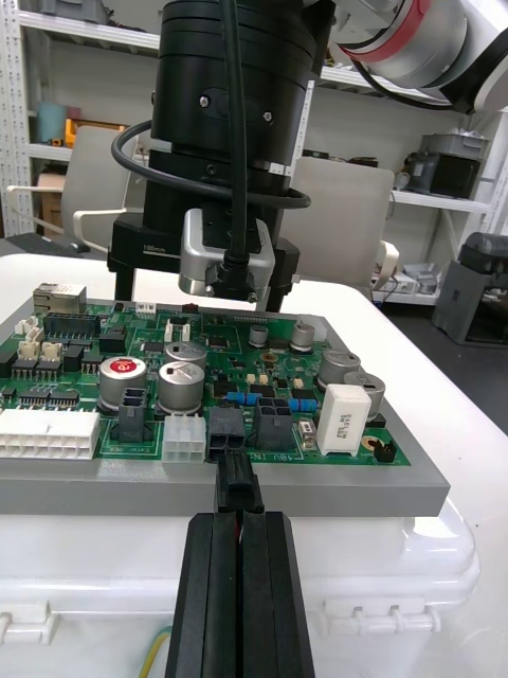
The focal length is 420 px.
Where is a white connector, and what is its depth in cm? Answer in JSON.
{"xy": [25, 434], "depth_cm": 13.2}
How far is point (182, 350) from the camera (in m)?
0.185
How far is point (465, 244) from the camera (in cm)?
248.6
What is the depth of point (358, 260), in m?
1.743
